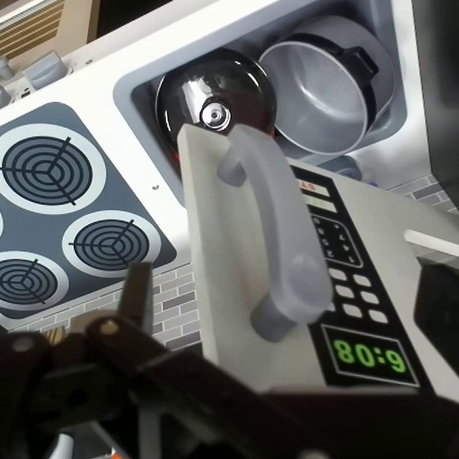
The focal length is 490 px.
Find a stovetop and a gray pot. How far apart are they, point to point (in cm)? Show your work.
Stovetop: at (20, 212), depth ≈ 54.1 cm
Gray pot: at (321, 97), depth ≈ 55.1 cm
Gap across the image ≈ 36.0 cm
Depth gap = 55.1 − 54.1 = 1.0 cm
Total distance = √(gap across the image² + depth gap²) = √(36.0² + 1.0²) = 36.0 cm
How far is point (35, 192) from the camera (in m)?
0.524
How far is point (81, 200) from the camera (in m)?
0.538
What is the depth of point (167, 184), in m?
0.538
